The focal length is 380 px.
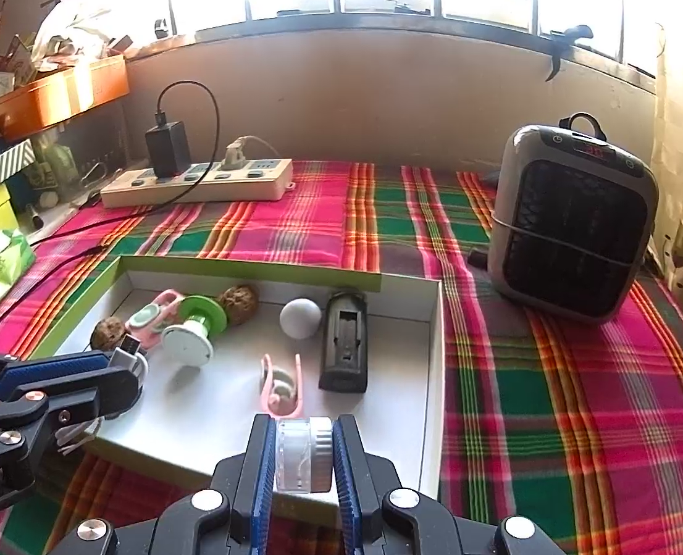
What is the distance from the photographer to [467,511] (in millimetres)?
146

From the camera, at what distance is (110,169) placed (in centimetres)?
55.4

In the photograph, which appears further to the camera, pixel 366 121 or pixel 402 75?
pixel 366 121

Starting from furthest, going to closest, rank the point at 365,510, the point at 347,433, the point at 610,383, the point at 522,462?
the point at 610,383 → the point at 522,462 → the point at 347,433 → the point at 365,510

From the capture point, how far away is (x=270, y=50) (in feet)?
1.595

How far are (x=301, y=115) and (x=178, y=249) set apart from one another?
0.309 m

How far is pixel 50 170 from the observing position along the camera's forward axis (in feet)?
1.491

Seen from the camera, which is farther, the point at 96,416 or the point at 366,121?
the point at 366,121

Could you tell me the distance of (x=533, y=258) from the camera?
0.781 ft

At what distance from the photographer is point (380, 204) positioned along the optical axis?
0.403 m

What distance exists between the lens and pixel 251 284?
9.99 inches

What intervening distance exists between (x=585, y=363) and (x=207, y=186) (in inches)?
15.97

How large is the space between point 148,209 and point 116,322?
0.821 feet

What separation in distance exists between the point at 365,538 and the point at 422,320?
0.615ft

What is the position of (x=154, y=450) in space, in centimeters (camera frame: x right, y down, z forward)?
(-9.8, 9.0, 16.7)

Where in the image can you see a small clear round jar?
(302, 454)

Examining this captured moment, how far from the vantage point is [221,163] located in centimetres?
43.2

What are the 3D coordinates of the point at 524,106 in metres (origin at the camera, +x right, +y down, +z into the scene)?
(0.257, -0.244, 0.449)
